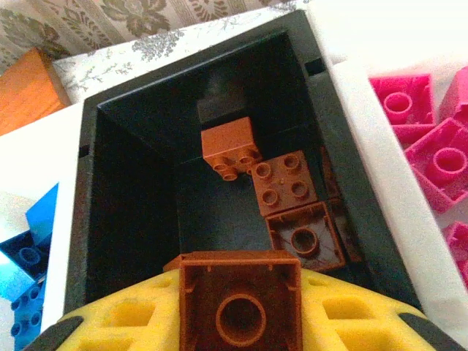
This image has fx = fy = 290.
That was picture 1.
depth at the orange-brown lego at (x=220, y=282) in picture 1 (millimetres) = 85
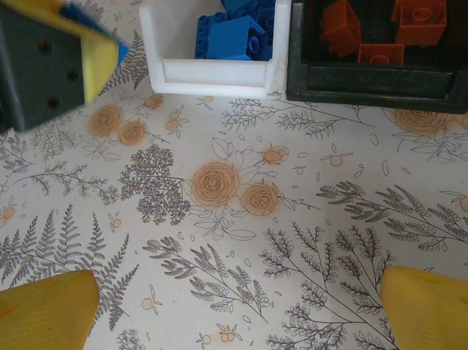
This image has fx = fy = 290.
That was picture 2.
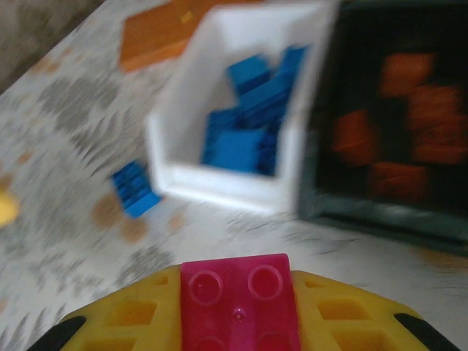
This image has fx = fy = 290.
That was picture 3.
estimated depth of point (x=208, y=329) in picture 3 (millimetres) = 72
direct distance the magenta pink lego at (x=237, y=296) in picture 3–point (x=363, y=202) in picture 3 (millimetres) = 135
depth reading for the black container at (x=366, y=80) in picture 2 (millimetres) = 197
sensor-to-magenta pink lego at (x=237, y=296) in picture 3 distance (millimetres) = 75
